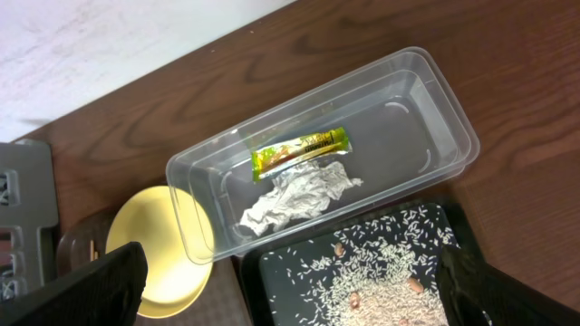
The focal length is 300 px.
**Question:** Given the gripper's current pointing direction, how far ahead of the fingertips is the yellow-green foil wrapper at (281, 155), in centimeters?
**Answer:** 29.1 centimeters

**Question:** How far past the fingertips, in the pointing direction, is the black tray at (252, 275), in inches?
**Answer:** 9.0 inches

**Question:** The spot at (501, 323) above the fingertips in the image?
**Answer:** no

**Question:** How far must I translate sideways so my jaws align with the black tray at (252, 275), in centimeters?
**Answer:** 4.9 centimeters left

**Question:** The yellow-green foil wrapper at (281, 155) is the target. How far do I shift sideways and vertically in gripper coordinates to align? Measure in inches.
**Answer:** 0.4 inches left, 3.3 inches down

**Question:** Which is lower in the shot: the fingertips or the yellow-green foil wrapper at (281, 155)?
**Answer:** the fingertips

